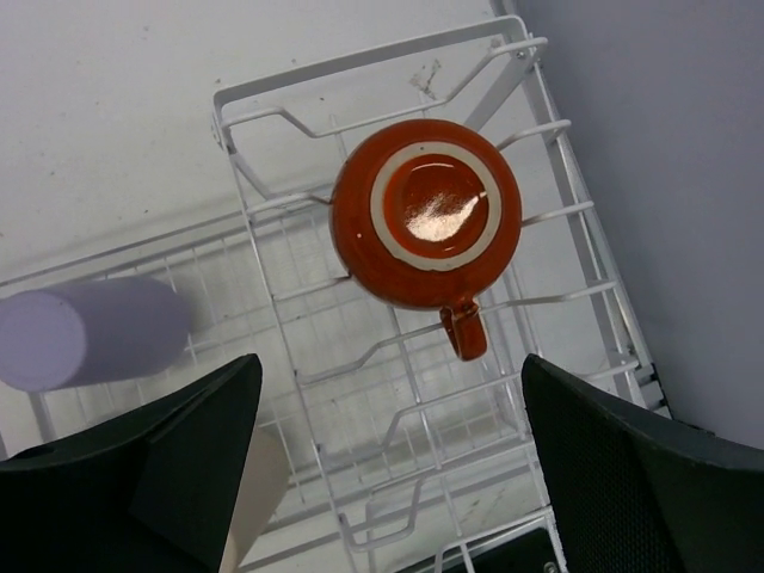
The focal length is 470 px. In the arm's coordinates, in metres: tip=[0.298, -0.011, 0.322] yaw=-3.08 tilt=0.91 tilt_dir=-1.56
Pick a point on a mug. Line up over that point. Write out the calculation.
Mug: pixel (425, 217)
Going straight down, the gripper lands at: (369, 322)
Gap right in the image ≈ 0.017 m
Gap up in the image ≈ 0.049 m
Image right, in the arm's axes = (cos(yaw), sin(yaw)) = (cos(-3.08), sin(-3.08)) = (-0.998, -0.062)
Image up, in the arm's axes = (-sin(yaw), cos(yaw)) = (0.062, -0.998)
Move = gap right · image right + gap up · image up = 0.017 · (-0.998, -0.062) + 0.049 · (0.062, -0.998) = (-0.014, -0.050) m
Goal = tip + move = (0.298, -0.011) + (-0.014, -0.050) = (0.284, -0.061) m
Distance to move = √((-0.014)² + (-0.050)²) = 0.052 m
Lined up to begin with (within 0.02 m)? 0.052 ≥ 0.02, so no
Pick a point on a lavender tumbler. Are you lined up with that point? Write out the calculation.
Lavender tumbler: pixel (69, 334)
Going straight down, the gripper lands at: (369, 322)
Gap right in the image ≈ -0.178 m
Gap up in the image ≈ -0.003 m
Image right, in the arm's axes = (cos(yaw), sin(yaw)) = (cos(-3.08), sin(-3.08)) = (-0.998, -0.062)
Image up, in the arm's axes = (-sin(yaw), cos(yaw)) = (0.062, -0.998)
Move = gap right · image right + gap up · image up = -0.178 · (-0.998, -0.062) + (-0.003) · (0.062, -0.998) = (0.177, 0.014) m
Goal = tip + move = (0.298, -0.011) + (0.177, 0.014) = (0.475, 0.003) m
Distance to move = √(0.177² + 0.014²) = 0.178 m
Lined up (within 0.02 m)? 0.178 ≥ 0.02, so no
